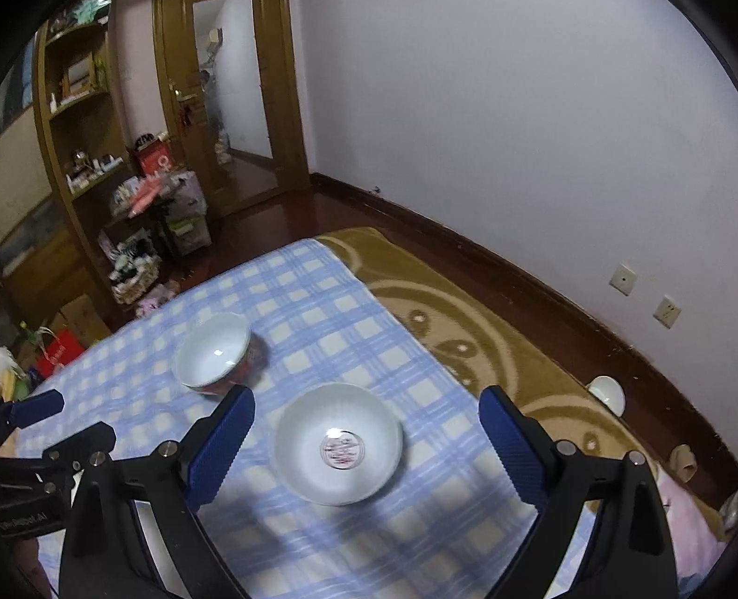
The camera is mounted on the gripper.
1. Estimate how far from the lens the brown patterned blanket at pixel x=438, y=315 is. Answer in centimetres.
40 cm
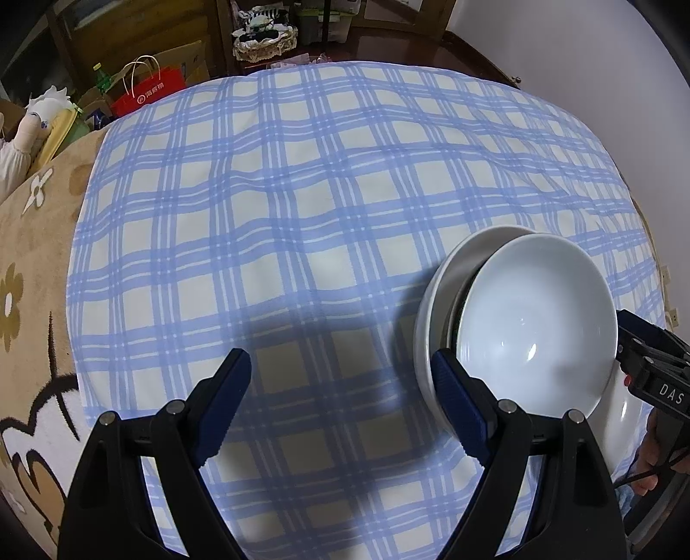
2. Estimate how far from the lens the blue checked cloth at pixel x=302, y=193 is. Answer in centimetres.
19 cm
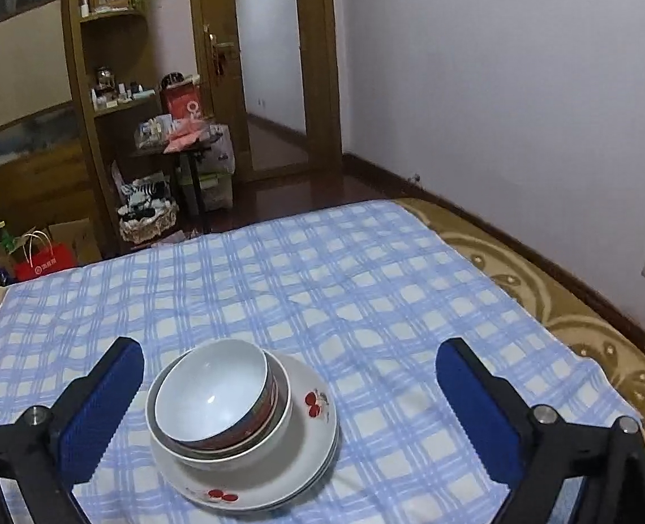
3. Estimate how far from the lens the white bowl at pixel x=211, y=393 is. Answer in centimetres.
30 cm
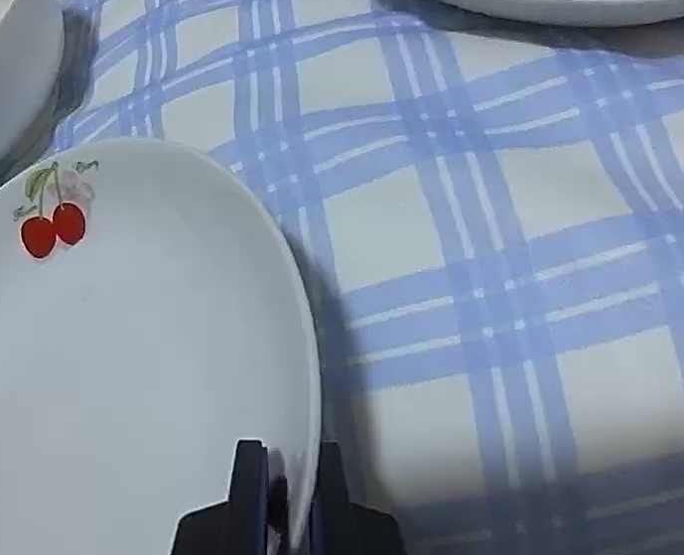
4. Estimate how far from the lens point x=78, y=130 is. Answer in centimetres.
23 cm
